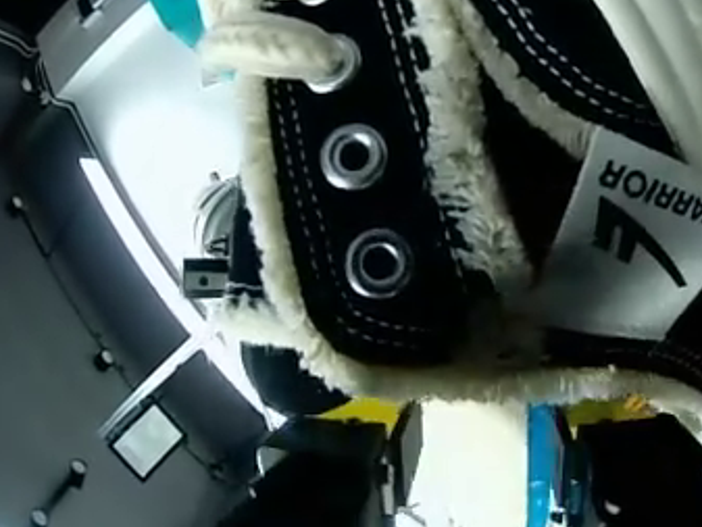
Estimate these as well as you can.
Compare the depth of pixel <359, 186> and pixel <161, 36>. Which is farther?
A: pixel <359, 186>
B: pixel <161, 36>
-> B
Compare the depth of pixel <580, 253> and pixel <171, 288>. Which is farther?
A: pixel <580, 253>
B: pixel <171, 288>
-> B
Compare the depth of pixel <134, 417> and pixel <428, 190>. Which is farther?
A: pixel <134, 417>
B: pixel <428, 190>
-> A
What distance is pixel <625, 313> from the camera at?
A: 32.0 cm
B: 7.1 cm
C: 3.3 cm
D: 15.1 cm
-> B
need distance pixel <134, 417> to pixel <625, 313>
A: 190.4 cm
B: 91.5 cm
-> A
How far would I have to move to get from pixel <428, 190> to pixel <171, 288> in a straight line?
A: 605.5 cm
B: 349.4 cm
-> B
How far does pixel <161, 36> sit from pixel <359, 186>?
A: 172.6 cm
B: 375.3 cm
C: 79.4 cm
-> B
